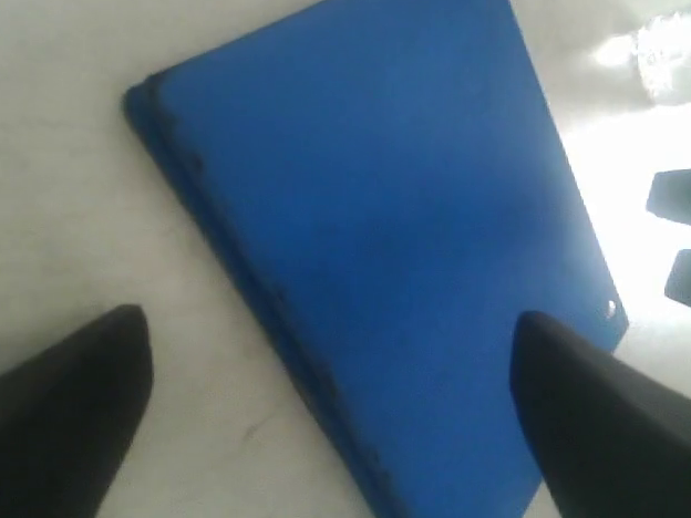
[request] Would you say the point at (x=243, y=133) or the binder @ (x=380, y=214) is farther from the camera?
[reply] the binder @ (x=380, y=214)
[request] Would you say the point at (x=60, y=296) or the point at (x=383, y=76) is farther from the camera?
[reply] the point at (x=383, y=76)
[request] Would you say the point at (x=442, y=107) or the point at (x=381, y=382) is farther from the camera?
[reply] the point at (x=442, y=107)
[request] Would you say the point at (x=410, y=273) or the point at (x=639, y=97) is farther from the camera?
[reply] the point at (x=639, y=97)
